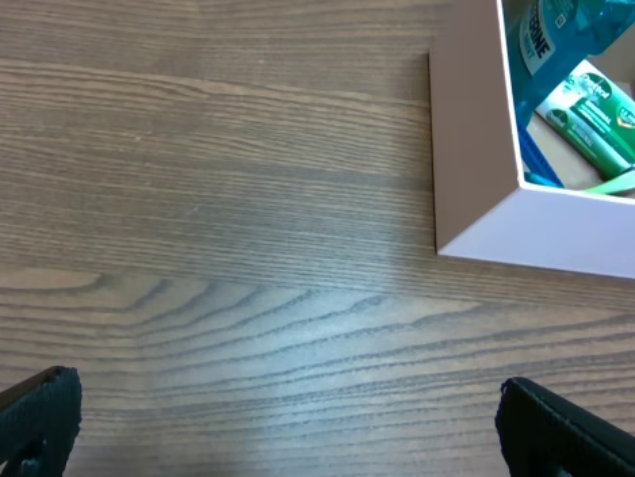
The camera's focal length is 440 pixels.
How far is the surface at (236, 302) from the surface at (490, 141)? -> Around 176 mm
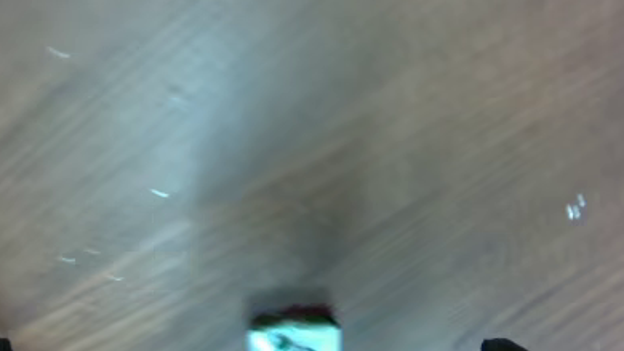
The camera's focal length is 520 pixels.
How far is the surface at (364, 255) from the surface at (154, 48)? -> Around 192 mm
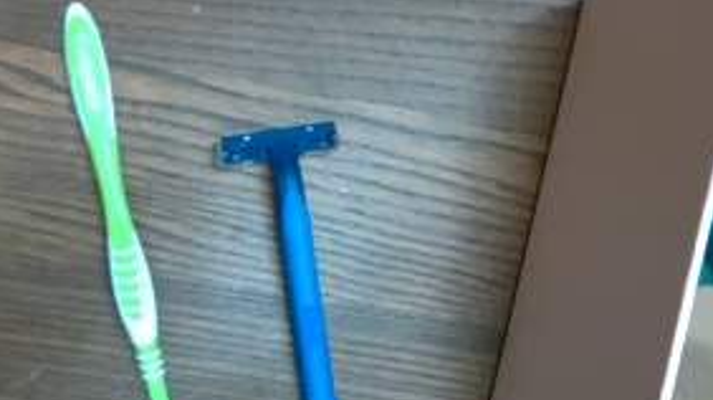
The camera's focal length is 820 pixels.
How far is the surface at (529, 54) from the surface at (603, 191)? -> Around 74 mm
